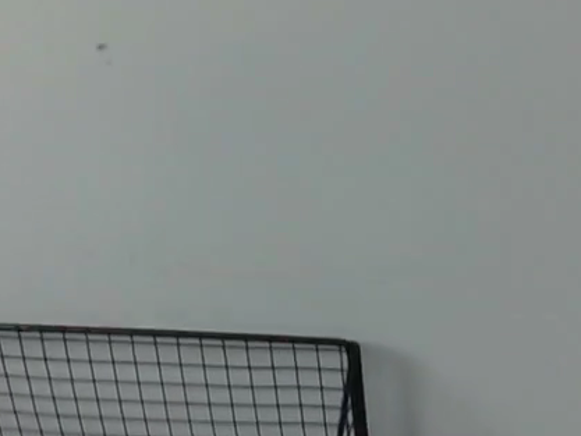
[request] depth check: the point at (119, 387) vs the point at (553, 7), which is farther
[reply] The point at (119, 387).
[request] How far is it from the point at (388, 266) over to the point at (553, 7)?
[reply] 0.165 m.
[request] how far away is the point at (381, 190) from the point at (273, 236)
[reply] 0.066 m.
